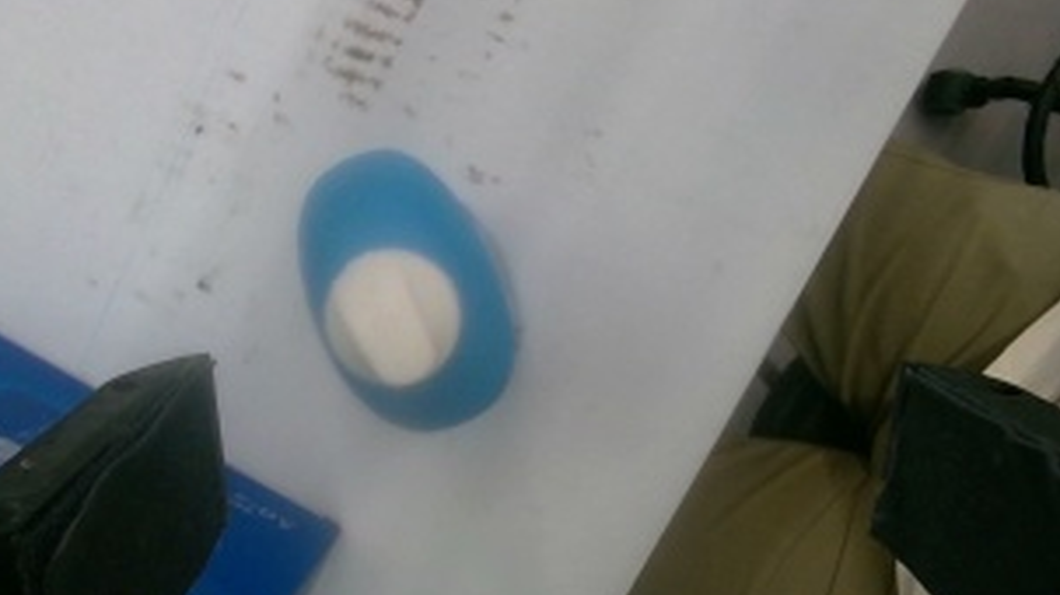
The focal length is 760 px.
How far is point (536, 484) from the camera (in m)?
0.375
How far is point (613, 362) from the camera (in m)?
0.369
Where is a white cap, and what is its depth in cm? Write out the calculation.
Pixel: (390, 316)
Endpoints: (391, 250), (391, 383)
Span in pixels = 383 − 250 = 133 px
Real span ≈ 3.2 cm
Distance = focal length × real span / span in pixels = 760 × 3.2 / 133 = 18.3 cm
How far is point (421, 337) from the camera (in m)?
0.174
